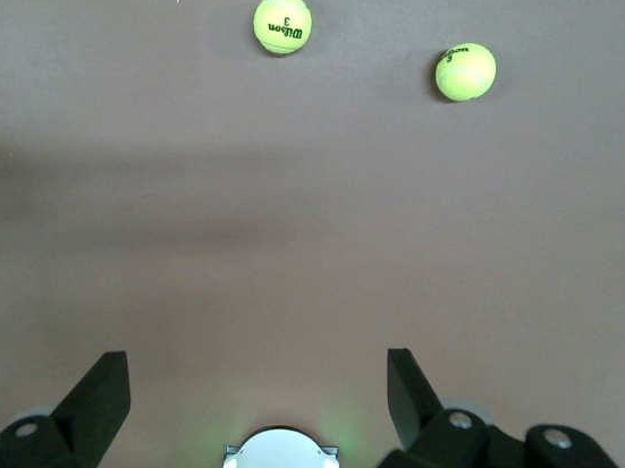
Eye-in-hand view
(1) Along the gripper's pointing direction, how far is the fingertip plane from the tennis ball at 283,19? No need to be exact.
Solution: approximately 36 cm
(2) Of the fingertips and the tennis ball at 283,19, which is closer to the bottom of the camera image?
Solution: the fingertips
